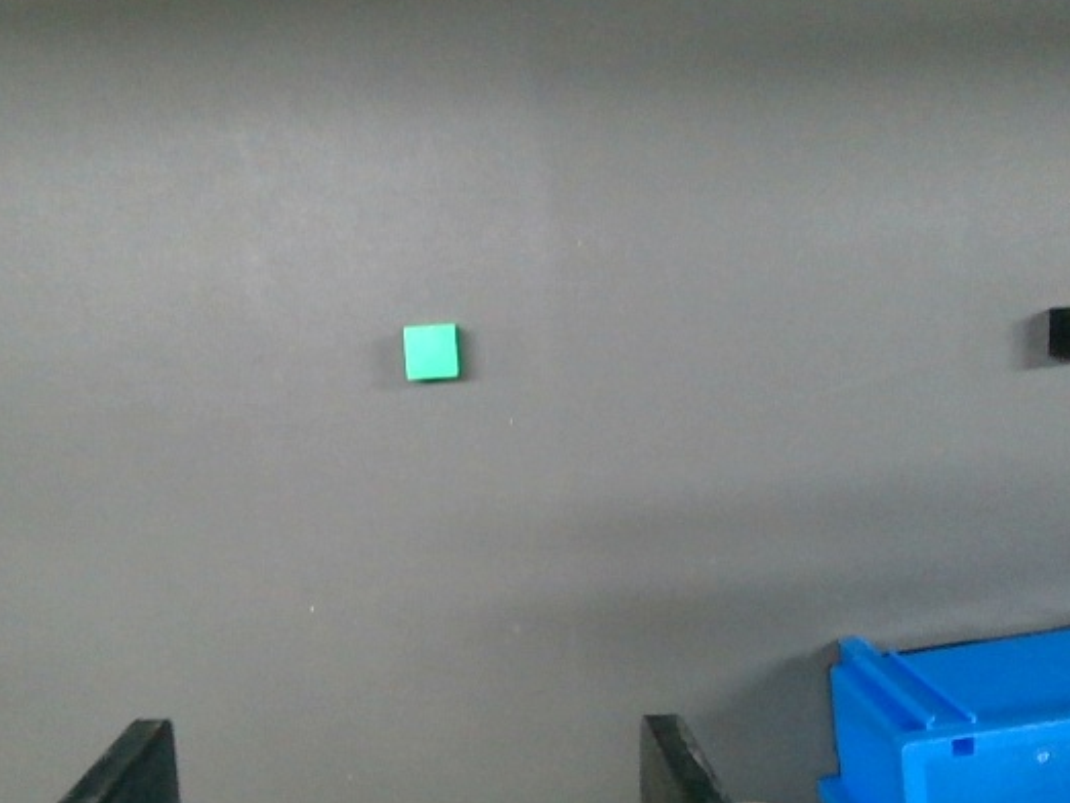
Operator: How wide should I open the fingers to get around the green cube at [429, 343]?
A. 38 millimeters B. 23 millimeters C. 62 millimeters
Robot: A
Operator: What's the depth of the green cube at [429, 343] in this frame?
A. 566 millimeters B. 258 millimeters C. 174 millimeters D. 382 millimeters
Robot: A
